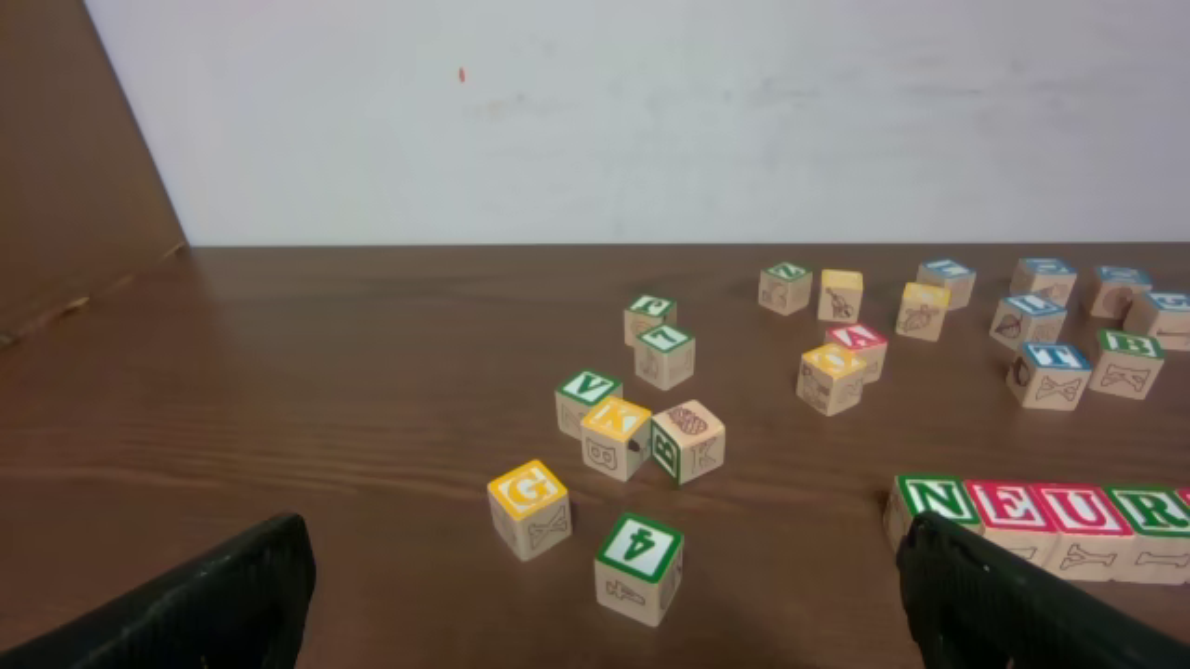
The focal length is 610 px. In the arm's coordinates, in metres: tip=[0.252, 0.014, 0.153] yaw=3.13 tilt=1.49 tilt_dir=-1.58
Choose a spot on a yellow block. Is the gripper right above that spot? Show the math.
Yellow block: pixel (527, 489)
Going straight down, the gripper lands: below the picture
Offset right in the picture ~ -0.039 m
Offset up in the picture ~ 0.148 m
Picture right, in the arm's axes = (cos(yaw), sin(yaw)) = (cos(3.13), sin(3.13)) = (-1.000, 0.012)
Picture up, in the arm's axes = (-sin(yaw), cos(yaw)) = (-0.012, -1.000)
Move = offset right * picture right + offset up * picture up = -0.039 * (-1.000, 0.012) + 0.148 * (-0.012, -1.000) = (0.037, -0.148) m
New position = tip + move = (0.252, 0.014) + (0.037, -0.148) = (0.289, -0.134) m
Distance to move = sqrt(0.037**2 + (-0.148)**2) = 0.153 m
Lined up (within 0.02 m)? 0.153 >= 0.02, so no
